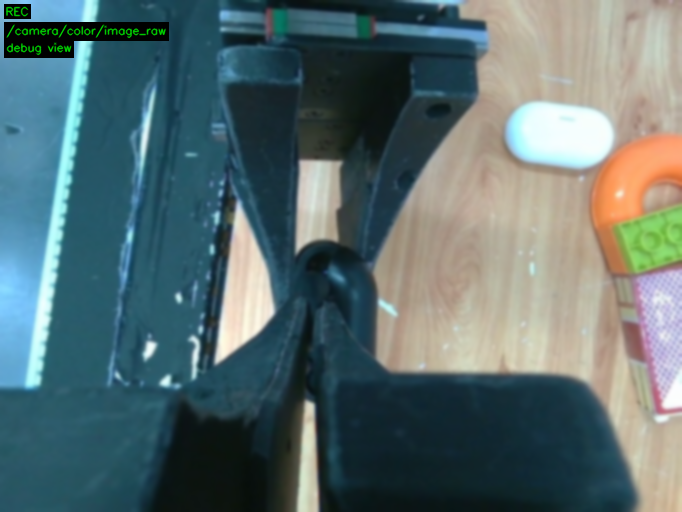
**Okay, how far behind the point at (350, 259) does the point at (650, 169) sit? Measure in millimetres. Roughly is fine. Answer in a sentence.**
The depth offset of the point at (650, 169) relative to the point at (350, 259) is 127 mm.

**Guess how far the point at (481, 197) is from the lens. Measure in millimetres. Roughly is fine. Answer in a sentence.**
From the lens, the point at (481, 197) is about 317 mm away.

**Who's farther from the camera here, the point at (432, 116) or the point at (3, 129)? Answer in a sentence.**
Between the point at (3, 129) and the point at (432, 116), the one that lies farther from the camera is the point at (3, 129).

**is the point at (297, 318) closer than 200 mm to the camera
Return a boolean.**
true

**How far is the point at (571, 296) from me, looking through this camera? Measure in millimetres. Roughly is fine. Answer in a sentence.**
In camera coordinates, the point at (571, 296) has a depth of 312 mm.

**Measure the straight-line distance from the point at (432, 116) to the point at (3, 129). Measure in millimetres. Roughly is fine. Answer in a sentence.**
A string stretched from the point at (432, 116) to the point at (3, 129) would measure 354 mm.

